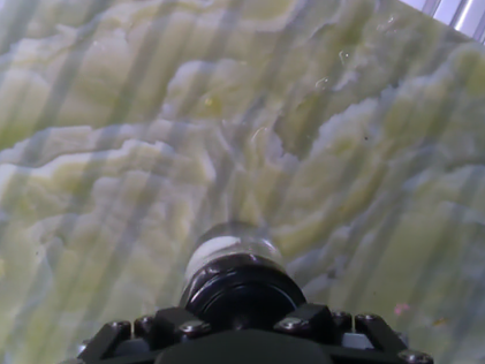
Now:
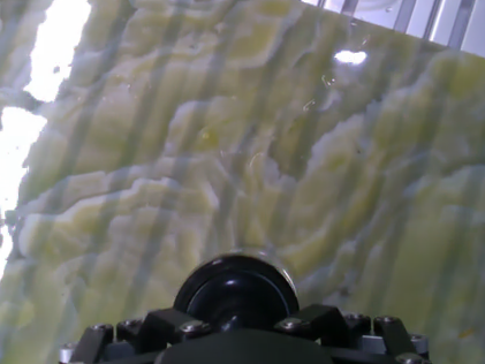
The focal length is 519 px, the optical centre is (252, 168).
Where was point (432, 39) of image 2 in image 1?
[458, 28]
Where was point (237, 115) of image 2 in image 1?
[245, 83]
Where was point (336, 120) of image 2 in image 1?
[349, 102]
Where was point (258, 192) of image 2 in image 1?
[258, 169]
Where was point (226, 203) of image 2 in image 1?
[223, 176]
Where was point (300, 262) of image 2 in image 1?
[291, 242]
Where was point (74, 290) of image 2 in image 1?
[51, 251]
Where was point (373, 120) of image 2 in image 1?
[386, 107]
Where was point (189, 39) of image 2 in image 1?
out of view
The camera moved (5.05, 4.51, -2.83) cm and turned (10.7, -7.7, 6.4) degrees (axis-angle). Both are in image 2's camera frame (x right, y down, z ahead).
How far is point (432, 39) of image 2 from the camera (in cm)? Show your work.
Same point in image 1: (458, 28)
Lens distortion: small
Corrected for the turn = (458, 28) rotated by (-10.7, 7.7, -6.4) degrees = (522, 96)
Parallax in x = 522 − 432 = 90 px
Pixels from centre = 522 − 252 = 270 px
Depth = (focal length × move right − pixels from centre × move ahead) / parallax = (519 × 5.05 − 270 × (-2.83)) / 90 = (2620.95 − (-764.1)) / 90 = 3385.05 / 90 = 37.6 cm
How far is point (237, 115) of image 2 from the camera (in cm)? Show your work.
Same point in image 1: (245, 83)
Lens distortion: small
Corrected for the turn = (245, 83) rotated by (-10.7, 7.7, -6.4) degrees = (311, 178)
Parallax in x = 311 − 237 = 74 px
Pixels from centre = 311 − 252 = 59 px
Depth = (focal length × move right − pixels from centre × move ahead) / parallax = (519 × 5.05 − 59 × (-2.83)) / 74 = (2620.95 − (-166.97)) / 74 = 2787.92 / 74 = 37.7 cm
